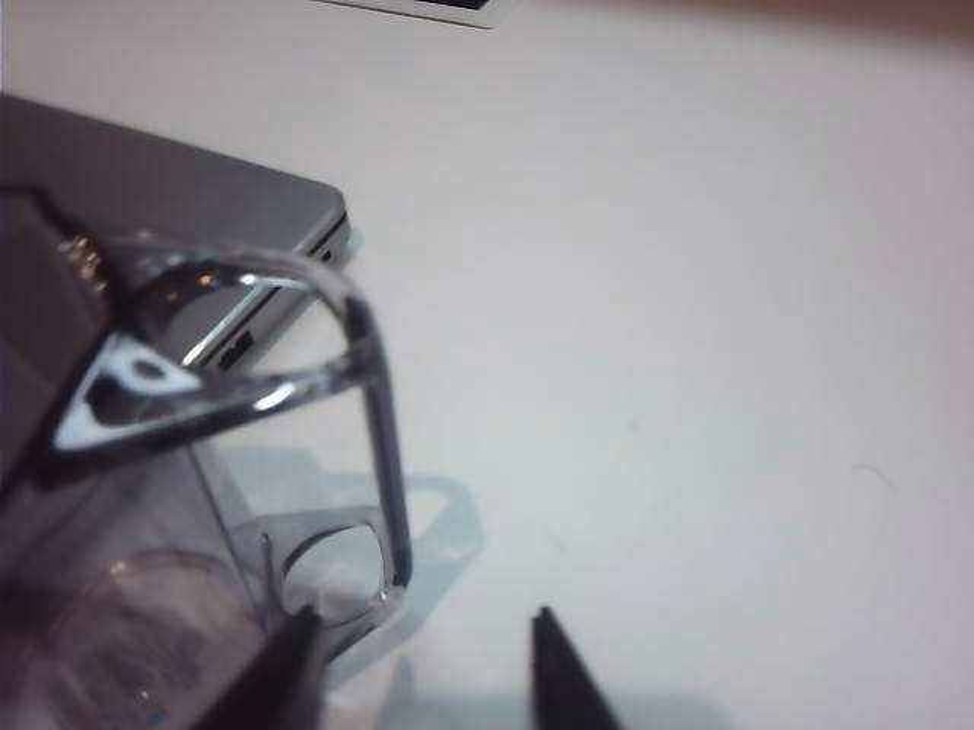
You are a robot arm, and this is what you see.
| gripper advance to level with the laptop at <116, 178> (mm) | 170 |
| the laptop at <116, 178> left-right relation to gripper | left |
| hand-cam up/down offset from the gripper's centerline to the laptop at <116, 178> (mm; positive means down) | -11 |
